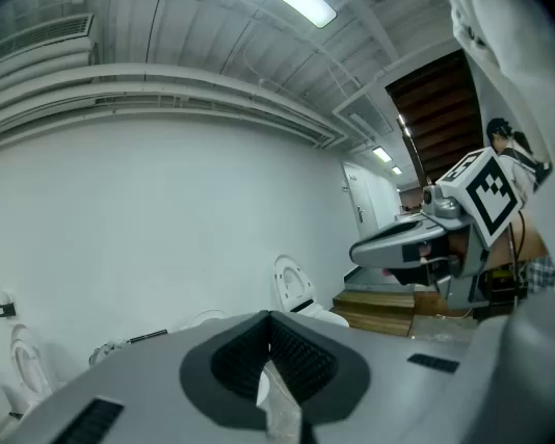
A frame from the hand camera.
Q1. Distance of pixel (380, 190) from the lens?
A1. about 172.7in

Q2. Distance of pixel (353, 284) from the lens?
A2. about 82.5in

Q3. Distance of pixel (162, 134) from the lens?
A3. about 43.4in

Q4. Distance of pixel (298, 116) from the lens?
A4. about 68.4in

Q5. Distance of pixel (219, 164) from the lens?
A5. about 54.6in

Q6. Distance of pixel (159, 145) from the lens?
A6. about 42.2in

